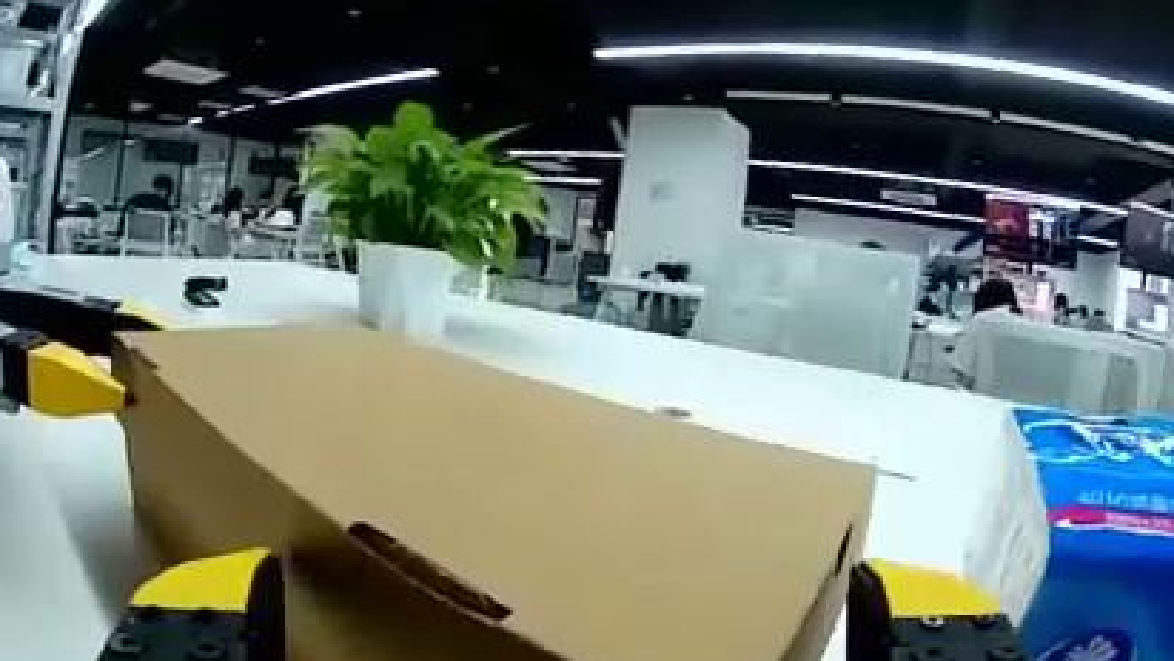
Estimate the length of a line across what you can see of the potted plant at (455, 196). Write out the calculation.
True size ≈ 27.2 cm
Endpoints: (354, 242), (521, 168)
Size in pixels = sqrt((521 - 354)^2 + (242 - 168)^2) = 183 px
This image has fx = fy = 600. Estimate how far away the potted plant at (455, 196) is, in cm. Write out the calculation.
Distance from the camera = focal length * true size / size in pixels = 600 * 27.2 / 183 = 89.2 cm
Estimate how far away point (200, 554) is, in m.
0.16
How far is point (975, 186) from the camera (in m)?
4.45
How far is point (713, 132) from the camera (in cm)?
548.4
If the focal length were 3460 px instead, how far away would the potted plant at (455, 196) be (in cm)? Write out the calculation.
Distance from the camera = focal length * true size / size in pixels = 3460 * 27.2 / 183 = 514.3 cm
